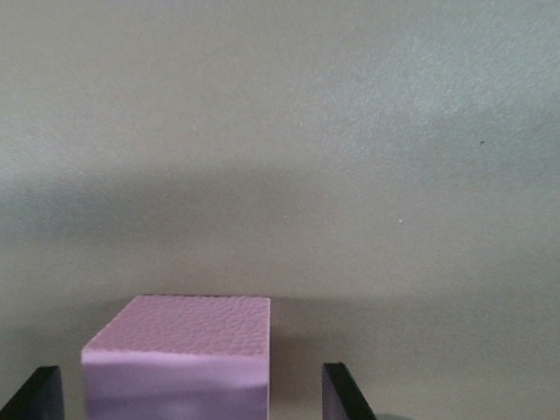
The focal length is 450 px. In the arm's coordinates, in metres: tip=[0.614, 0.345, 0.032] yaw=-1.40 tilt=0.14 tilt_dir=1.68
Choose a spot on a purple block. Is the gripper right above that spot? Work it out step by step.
Purple block: at (178, 367)
Going straight down, the gripper lands at: (194, 370)
Offset right in the image: about 0.002 m
Offset up in the image: about 0.017 m
Image right, in the arm's axes = (cos(yaw), sin(yaw)) = (cos(-1.40), sin(-1.40)) = (0.170, -0.985)
Image up, in the arm's axes = (-sin(yaw), cos(yaw)) = (0.985, 0.170)
Move = offset right * image right + offset up * image up = 0.002 * (0.170, -0.985) + 0.017 * (0.985, 0.170) = (0.017, 0.001) m
Target = tip + move = (0.614, 0.345) + (0.017, 0.001) = (0.631, 0.346) m
Distance to move = sqrt(0.017^2 + 0.001^2) = 0.017 m
Lined up (within 0.02 m)? 0.017 < 0.02, so yes
